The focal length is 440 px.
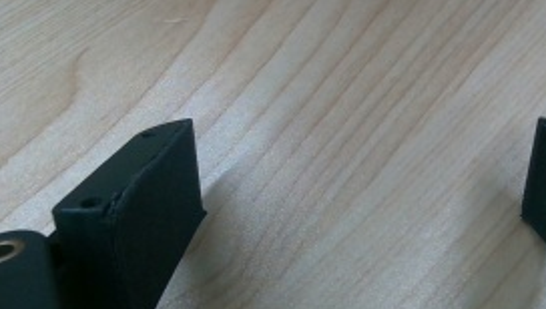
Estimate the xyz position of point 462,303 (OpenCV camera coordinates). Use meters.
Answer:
(0.041, 0.032, 0.091)

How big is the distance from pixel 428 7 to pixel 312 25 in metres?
0.04

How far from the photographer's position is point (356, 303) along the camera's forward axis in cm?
9.4

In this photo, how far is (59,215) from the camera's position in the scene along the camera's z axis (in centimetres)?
6.2

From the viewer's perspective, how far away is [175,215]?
0.265 feet

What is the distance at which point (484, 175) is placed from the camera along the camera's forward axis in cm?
10.2

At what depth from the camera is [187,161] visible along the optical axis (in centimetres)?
8.6

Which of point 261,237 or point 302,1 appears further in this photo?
point 302,1

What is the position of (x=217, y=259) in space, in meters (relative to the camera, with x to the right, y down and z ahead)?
(-0.012, 0.024, 0.102)

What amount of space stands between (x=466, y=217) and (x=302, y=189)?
40 millimetres

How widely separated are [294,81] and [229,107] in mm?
19

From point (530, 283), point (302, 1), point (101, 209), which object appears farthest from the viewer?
point (302, 1)

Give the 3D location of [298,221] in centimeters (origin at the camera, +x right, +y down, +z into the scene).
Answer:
(0.6, 1.6, 10.3)

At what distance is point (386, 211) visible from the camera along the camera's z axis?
10.1cm

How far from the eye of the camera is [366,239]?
0.325ft

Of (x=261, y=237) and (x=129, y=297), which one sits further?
(x=261, y=237)

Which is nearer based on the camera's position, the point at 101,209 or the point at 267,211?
the point at 101,209

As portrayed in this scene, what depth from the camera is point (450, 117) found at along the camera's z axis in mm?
109

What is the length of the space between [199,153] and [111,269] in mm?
52

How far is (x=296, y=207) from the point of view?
0.10 meters

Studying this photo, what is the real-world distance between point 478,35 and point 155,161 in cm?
9.7

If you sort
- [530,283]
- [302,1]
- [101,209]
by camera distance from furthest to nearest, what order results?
[302,1] → [530,283] → [101,209]

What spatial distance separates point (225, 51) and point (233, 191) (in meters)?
0.04
